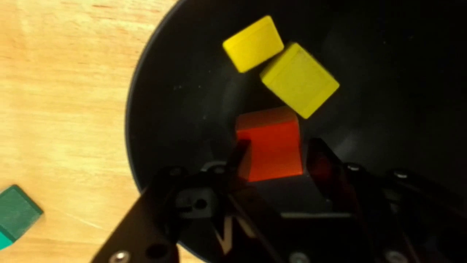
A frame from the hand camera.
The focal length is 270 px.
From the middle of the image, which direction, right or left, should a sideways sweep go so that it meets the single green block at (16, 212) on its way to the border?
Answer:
Left.
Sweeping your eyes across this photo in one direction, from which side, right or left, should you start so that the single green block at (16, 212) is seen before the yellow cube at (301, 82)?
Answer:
Left.
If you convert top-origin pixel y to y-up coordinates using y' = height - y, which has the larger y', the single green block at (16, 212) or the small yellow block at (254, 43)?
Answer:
The small yellow block.
